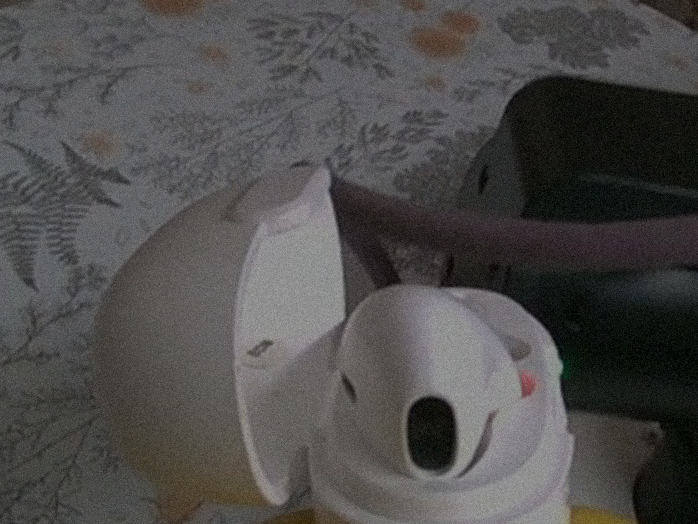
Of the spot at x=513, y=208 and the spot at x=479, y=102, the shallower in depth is the spot at x=513, y=208.
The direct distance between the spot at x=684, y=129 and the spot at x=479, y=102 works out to 42.5 cm.
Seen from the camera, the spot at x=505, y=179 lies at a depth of 18.5 cm.
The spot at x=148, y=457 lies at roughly 7.0 cm from the camera.
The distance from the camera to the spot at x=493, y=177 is 19.7 cm.
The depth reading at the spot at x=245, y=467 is 6.6 cm.
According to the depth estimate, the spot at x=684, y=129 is 18.3 cm from the camera.
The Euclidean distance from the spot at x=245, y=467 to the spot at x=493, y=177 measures 14.0 cm.
